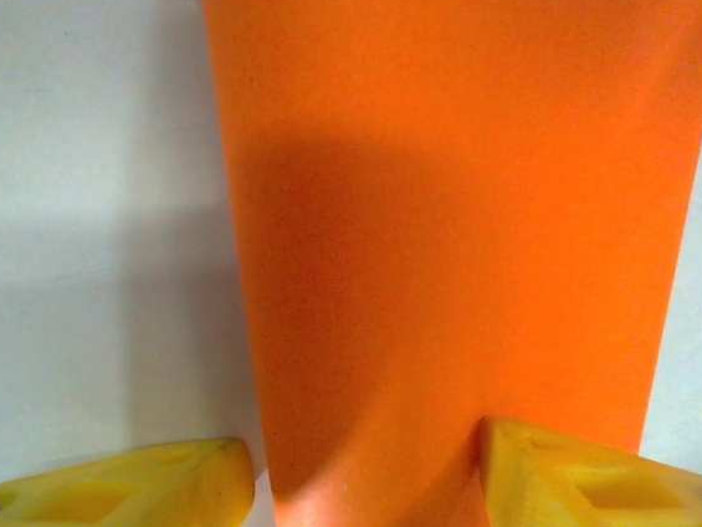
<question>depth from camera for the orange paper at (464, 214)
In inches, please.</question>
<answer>Depth: 3.0 in.</answer>
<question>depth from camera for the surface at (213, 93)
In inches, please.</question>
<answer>Depth: 2.6 in.</answer>
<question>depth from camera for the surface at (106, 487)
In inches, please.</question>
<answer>Depth: 2.8 in.</answer>
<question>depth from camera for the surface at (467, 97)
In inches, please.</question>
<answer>Depth: 2.8 in.</answer>
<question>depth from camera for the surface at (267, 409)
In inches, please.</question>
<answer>Depth: 3.1 in.</answer>
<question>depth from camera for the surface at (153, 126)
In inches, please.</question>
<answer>Depth: 2.6 in.</answer>
